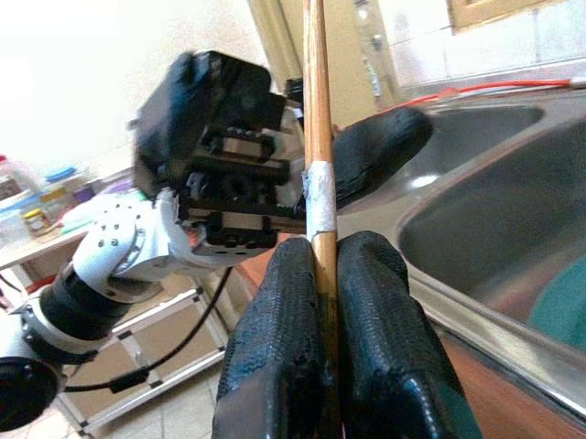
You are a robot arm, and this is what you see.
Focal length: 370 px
Does the surface at (542,117) fall at a range of less than 31 inches from the camera? (Y/N)
Y.
Estimate the camera's range to the surface at (406,77). I need it in inches.
Roughly 34.3 inches.
Range to the surface at (33,346)? I need it in inches.
Approximately 10.2 inches.
